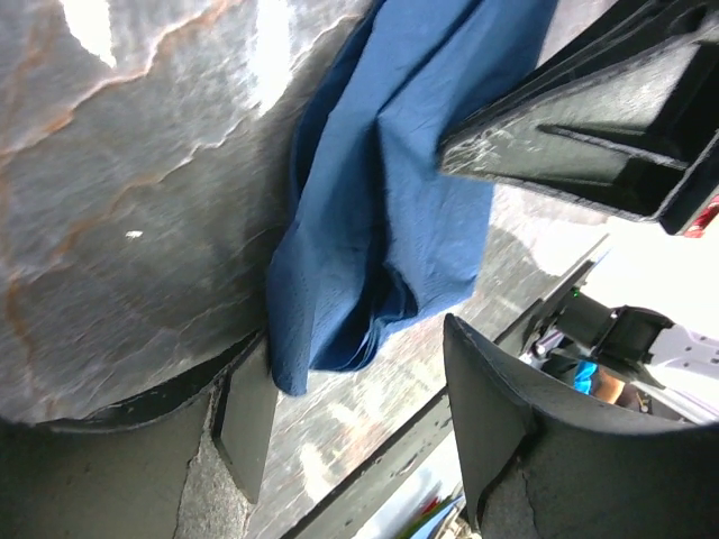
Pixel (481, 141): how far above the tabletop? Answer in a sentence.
Pixel (481, 141) is 1.8 centimetres above the tabletop.

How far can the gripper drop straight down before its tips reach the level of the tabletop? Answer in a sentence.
To bring its tips level with the tabletop, the hand must descend 2.2 centimetres.

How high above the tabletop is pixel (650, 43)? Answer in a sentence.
Pixel (650, 43) is 5.2 centimetres above the tabletop.

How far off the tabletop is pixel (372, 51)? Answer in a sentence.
Measured up from the tabletop, pixel (372, 51) is at 0.0 centimetres.

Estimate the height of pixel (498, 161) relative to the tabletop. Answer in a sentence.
Pixel (498, 161) is 2.4 centimetres above the tabletop.

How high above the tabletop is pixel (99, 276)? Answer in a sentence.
Pixel (99, 276) is 0.0 centimetres above the tabletop.

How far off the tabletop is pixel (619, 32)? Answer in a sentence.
Measured up from the tabletop, pixel (619, 32) is at 4.0 centimetres.

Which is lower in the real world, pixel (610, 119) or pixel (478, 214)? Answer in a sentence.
The one that's lower is pixel (478, 214).

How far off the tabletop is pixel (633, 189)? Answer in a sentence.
Pixel (633, 189) is 6.4 centimetres above the tabletop.

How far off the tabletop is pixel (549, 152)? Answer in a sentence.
Pixel (549, 152) is 3.7 centimetres above the tabletop.

